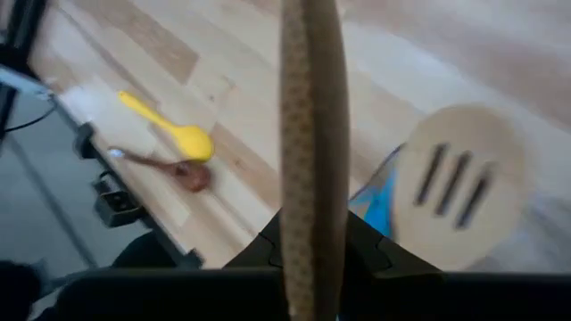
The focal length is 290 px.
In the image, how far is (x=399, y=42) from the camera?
27.1cm

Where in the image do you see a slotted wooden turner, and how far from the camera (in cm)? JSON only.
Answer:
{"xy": [457, 182], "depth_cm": 24.9}

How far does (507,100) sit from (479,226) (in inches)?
4.17

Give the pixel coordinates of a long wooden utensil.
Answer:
[312, 117]

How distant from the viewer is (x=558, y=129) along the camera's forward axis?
0.22 meters

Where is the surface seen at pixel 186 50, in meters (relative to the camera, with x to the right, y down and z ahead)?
(-0.135, -0.152, 0.393)

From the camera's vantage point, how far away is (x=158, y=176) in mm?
422

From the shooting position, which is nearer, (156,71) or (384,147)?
(384,147)

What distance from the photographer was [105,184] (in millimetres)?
448

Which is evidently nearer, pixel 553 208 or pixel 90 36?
pixel 553 208

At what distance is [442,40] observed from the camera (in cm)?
25.5

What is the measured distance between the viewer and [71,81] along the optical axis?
0.52 m

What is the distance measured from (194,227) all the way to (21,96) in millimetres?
519

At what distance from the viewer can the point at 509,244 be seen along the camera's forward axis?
0.23 m

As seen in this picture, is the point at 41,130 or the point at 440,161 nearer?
the point at 440,161

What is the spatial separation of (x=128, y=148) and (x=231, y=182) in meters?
0.21

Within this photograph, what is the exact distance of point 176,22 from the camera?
15.78 inches

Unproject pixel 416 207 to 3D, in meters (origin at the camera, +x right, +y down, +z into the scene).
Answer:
(0.118, 0.041, 0.262)

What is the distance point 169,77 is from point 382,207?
330mm
